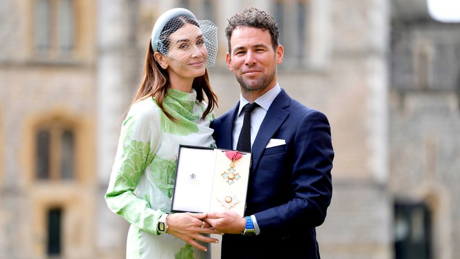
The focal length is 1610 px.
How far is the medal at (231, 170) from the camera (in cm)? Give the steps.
Edges: (233, 151), (230, 184)
True size ≈ 12.4 cm
Size in the image = √((233 - 230)² + (184 - 151)²) = 33 px
Distance = focal length · true size / size in the image = 1610 · 12.4 / 33 = 605.0 cm
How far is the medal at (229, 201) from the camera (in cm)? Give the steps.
Edges: (223, 194), (233, 207)
True size ≈ 6.2 cm
Size in the image = √((233 - 223)² + (207 - 194)²) = 16 px
Distance = focal length · true size / size in the image = 1610 · 6.2 / 16 = 623.9 cm
